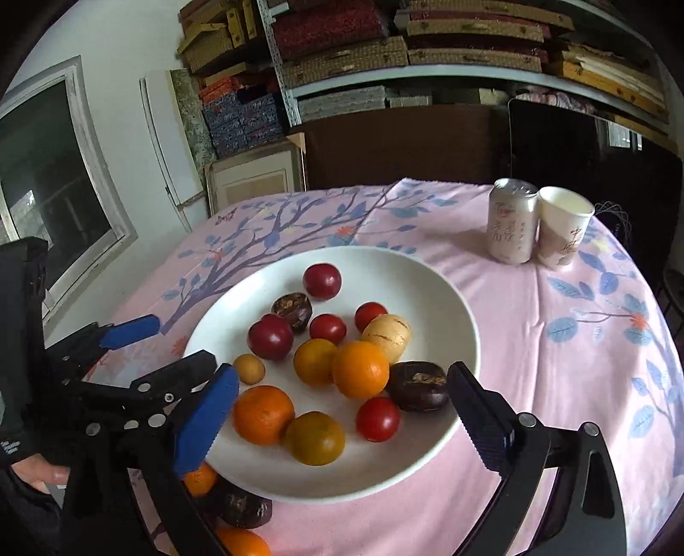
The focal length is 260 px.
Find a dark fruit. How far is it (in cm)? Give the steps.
Position in the image: (321, 280)
Edges: (302, 281), (341, 281)
Size in pixels = 341 - 302 = 39 px
Actual size: about 3.9 cm
Depth = focal length * actual size / size in pixels = 260 * 3.9 / 39 = 26.0 cm
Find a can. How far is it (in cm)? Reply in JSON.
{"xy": [511, 224], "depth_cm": 24.0}
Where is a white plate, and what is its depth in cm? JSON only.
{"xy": [385, 276], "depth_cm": 27.1}
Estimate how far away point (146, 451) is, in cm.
4.9
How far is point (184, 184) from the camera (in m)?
1.204
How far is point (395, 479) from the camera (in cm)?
11.4
